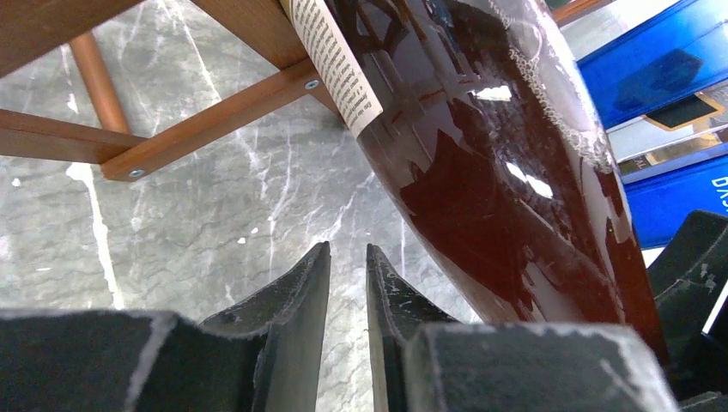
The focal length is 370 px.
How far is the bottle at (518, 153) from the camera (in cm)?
10.4
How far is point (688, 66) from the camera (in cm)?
25.5
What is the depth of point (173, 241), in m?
0.208
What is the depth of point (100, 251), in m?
0.188
